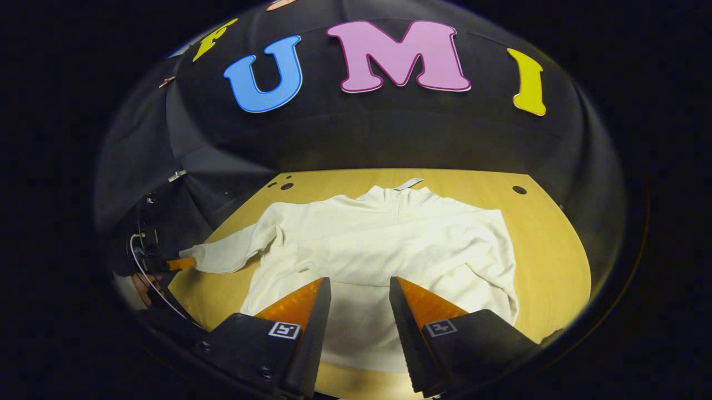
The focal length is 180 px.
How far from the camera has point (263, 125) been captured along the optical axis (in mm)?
539

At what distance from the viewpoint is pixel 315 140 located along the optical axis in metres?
0.586

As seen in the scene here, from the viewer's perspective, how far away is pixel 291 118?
1.676 feet

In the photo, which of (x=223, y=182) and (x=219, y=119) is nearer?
(x=219, y=119)

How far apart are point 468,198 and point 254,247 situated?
576 mm

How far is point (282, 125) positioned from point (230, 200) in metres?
0.489

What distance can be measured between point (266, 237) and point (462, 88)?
0.681 metres

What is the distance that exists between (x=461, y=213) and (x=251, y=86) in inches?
29.79

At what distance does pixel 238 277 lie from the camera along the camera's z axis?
30.9 centimetres

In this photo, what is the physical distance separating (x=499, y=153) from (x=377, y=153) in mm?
461

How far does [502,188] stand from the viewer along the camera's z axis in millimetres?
459

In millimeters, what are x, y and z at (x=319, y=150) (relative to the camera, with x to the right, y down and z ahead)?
(-140, -224, 623)

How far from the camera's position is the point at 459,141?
1.590 ft

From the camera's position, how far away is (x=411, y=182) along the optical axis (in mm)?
551

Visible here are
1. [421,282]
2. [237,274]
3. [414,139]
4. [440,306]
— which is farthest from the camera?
[414,139]

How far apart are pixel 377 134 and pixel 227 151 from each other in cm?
63.8

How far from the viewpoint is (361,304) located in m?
0.236

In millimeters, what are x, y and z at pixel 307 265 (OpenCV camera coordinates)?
(-95, 134, 319)

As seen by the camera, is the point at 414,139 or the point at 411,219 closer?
the point at 411,219

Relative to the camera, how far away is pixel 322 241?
14.86 inches

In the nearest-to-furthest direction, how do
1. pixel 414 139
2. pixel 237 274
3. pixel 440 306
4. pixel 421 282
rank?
pixel 440 306 < pixel 421 282 < pixel 237 274 < pixel 414 139

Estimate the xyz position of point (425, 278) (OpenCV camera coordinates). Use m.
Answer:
(0.113, 0.137, 0.255)
